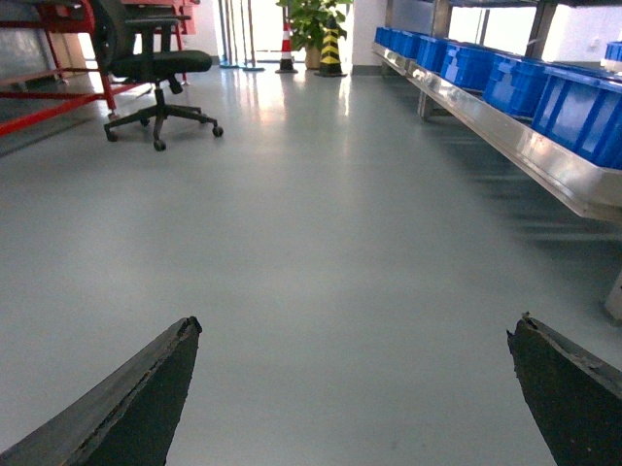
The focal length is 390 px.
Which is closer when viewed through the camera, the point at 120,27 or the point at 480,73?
the point at 480,73

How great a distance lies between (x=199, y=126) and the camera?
2.422 metres

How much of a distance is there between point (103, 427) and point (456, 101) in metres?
1.706

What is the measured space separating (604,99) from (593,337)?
53.1cm

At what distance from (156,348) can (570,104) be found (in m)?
1.116

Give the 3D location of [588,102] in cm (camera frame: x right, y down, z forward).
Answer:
(61.3, -31.2, 86.4)

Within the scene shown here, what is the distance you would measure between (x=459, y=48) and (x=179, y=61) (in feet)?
4.409

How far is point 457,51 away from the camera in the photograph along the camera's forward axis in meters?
1.631

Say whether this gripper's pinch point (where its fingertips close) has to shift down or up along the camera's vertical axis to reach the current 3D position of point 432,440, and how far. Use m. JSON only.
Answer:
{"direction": "down", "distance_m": 0.323}

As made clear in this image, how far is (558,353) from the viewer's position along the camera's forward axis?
81 millimetres

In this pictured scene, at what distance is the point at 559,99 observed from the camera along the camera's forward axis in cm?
96.5

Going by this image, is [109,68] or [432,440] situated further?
[109,68]

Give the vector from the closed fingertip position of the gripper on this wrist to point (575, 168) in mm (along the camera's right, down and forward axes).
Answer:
(563, -183, 745)

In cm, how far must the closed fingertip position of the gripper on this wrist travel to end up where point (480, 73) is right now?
172.6

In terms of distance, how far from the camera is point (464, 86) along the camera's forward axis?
5.186ft

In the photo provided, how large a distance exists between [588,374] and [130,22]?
2227mm

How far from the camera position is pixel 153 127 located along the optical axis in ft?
7.963

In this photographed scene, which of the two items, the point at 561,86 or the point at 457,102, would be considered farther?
the point at 457,102

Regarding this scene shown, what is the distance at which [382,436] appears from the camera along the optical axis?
0.673m

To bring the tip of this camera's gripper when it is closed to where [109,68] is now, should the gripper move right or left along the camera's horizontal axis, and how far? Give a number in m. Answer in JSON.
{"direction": "left", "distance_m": 1.037}

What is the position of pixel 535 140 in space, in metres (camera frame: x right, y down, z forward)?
(0.570, -0.261, 0.996)

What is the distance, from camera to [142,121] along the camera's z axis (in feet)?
8.041

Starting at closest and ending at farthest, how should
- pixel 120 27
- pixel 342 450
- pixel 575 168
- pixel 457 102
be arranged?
pixel 342 450
pixel 575 168
pixel 457 102
pixel 120 27

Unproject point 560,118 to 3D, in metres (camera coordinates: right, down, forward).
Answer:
(0.611, -0.306, 0.961)

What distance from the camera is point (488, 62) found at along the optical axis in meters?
1.513

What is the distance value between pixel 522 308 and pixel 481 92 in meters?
0.947

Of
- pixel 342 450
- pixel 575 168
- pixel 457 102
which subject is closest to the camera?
pixel 342 450
